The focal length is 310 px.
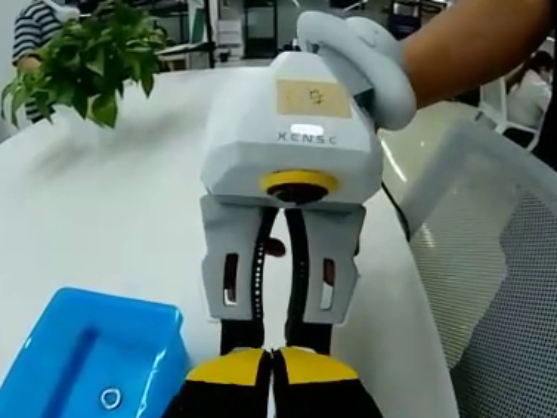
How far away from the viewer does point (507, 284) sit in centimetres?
23.0

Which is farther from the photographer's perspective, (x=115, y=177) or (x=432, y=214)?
(x=115, y=177)

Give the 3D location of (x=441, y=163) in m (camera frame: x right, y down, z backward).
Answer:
(0.216, -0.061, -0.372)

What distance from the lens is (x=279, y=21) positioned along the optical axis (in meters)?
5.291

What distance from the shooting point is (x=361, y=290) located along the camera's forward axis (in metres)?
0.300

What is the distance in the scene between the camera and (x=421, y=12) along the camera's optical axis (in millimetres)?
4701

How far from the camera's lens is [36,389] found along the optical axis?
15.9 centimetres

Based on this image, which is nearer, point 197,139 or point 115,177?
point 115,177

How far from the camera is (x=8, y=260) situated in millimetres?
311

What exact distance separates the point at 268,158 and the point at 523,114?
222.4 cm

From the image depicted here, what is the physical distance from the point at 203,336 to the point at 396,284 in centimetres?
19.9

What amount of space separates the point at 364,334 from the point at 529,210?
8.04 inches

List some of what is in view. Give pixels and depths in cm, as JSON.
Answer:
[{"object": "container", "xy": [49, 393], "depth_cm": 17.1}]

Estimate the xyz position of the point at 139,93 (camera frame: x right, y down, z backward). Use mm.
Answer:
(-593, -496, -1183)

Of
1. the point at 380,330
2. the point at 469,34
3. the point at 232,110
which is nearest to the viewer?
the point at 232,110

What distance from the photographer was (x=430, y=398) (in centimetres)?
19.4

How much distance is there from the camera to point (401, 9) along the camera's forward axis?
476.8 cm

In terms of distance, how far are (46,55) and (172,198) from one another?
0.470 m
